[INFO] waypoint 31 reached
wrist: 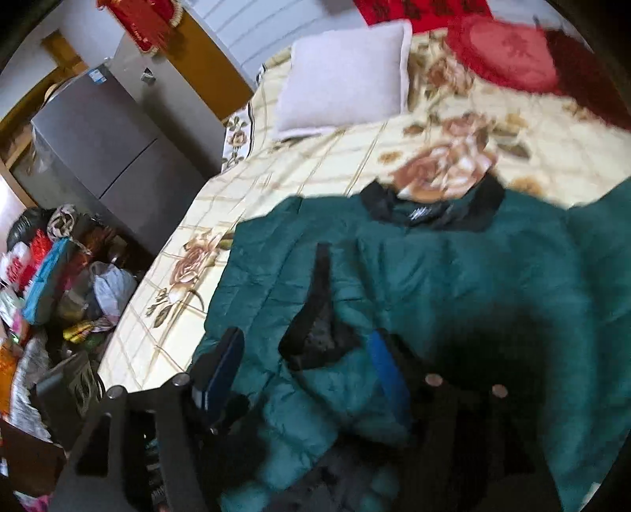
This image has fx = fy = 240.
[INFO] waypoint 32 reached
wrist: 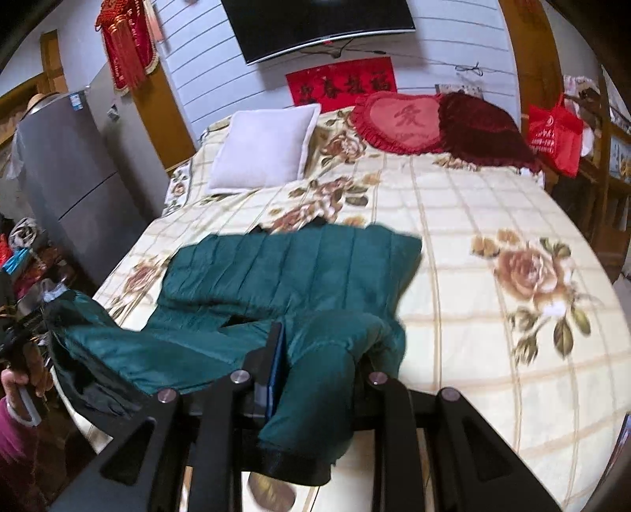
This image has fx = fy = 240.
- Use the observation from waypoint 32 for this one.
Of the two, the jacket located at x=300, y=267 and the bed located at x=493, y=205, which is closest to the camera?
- the jacket
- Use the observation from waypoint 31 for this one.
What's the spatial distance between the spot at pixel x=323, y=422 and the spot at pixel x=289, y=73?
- around 901 mm
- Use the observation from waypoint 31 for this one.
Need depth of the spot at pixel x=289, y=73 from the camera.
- around 611 mm
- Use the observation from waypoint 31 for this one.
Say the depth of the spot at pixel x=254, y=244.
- around 279 mm
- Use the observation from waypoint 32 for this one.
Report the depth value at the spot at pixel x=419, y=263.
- around 359 mm
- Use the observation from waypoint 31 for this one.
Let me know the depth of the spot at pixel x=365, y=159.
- around 381 mm
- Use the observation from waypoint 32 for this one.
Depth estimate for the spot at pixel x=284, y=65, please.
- around 815 mm
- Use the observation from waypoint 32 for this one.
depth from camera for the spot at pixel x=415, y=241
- around 329 mm
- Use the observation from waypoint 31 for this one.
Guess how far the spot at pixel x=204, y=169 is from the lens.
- around 1625 mm
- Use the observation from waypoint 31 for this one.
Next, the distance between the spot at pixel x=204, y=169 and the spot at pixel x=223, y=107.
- around 663 mm
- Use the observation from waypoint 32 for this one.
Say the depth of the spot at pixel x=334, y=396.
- around 71 mm
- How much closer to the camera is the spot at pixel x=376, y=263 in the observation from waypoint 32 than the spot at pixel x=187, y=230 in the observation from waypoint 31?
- 307 mm
